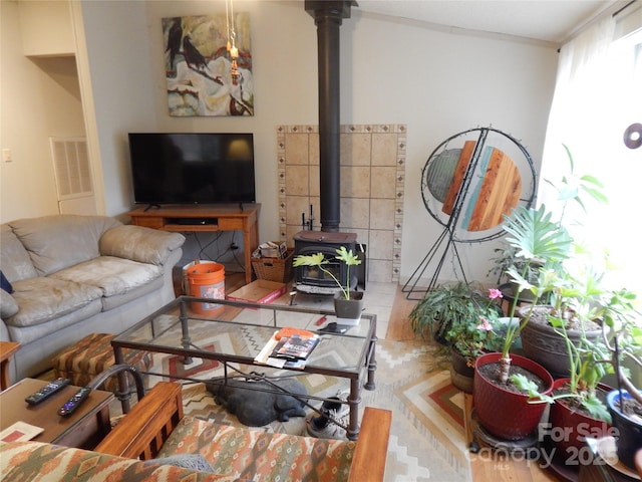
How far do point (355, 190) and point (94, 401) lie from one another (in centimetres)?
281

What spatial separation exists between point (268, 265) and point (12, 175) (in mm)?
2621

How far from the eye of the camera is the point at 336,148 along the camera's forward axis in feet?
11.2

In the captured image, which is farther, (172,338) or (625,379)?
(172,338)

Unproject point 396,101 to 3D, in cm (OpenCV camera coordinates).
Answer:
(67, -123, 351)

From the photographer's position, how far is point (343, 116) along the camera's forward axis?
363 cm

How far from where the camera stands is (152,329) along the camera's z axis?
6.63 feet

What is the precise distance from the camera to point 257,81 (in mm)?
3758

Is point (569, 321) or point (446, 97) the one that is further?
point (446, 97)

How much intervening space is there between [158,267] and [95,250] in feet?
1.97

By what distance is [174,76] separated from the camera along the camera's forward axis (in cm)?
390

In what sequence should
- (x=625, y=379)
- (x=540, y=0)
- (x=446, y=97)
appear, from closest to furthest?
(x=625, y=379) → (x=540, y=0) → (x=446, y=97)

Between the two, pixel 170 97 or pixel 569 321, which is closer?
pixel 569 321

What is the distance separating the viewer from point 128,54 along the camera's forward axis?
3678 millimetres

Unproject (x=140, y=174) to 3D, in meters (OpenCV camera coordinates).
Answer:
(-1.66, -0.61, 3.63)

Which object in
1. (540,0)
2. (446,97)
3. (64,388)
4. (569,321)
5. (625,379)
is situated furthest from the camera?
(446,97)

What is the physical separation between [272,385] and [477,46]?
10.1 feet

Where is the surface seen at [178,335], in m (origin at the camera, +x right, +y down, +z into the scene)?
(-0.76, 0.50, 2.10)

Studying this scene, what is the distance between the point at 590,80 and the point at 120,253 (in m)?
3.38

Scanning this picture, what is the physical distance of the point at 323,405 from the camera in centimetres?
189

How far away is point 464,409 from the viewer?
2031 mm

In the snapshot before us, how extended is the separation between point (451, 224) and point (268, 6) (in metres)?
2.58

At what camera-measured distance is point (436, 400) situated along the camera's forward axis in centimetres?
210
